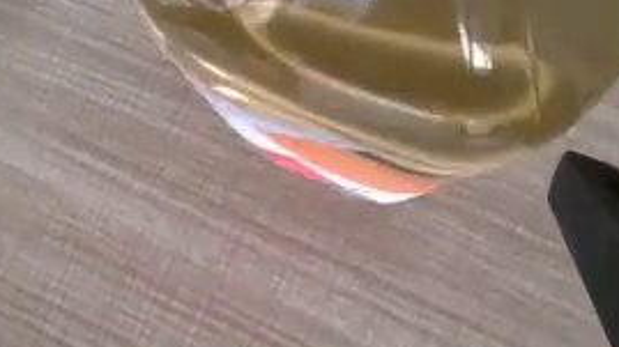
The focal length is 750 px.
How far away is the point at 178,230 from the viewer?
220 millimetres

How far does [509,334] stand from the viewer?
217 mm

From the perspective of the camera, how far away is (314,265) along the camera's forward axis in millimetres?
219

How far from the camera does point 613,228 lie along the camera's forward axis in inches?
4.29

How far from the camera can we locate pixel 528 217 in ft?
0.722

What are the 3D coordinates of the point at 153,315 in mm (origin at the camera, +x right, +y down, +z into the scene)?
(-46, 42, 218)

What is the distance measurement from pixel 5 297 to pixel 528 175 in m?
0.156

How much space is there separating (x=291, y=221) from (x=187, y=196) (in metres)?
0.031

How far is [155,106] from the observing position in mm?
223

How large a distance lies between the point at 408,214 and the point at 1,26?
0.136m

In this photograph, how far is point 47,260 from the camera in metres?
0.220

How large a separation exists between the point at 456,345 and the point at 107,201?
109 millimetres

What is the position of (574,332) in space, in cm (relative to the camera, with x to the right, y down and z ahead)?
(7.1, 4.4, 21.7)

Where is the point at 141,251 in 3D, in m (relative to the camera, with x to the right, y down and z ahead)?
(-0.050, 0.023, 0.220)

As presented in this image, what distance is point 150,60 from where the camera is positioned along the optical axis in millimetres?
225

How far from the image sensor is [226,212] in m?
0.221
